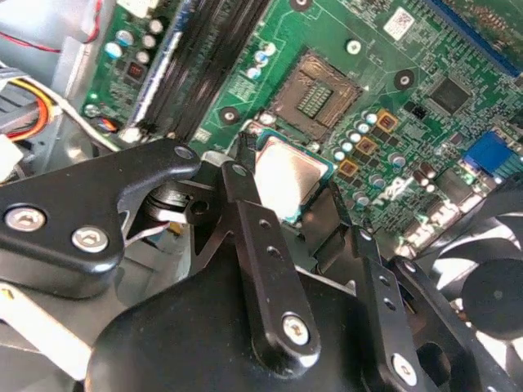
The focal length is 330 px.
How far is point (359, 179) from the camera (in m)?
0.222
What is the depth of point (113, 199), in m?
0.078
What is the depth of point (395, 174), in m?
0.219
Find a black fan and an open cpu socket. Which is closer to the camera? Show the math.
Black fan: pixel (490, 282), depth ≈ 14.7 cm
Open cpu socket: pixel (316, 91), depth ≈ 19.1 cm
Comparison: 14.7 < 19.1
Closer to the camera: black fan
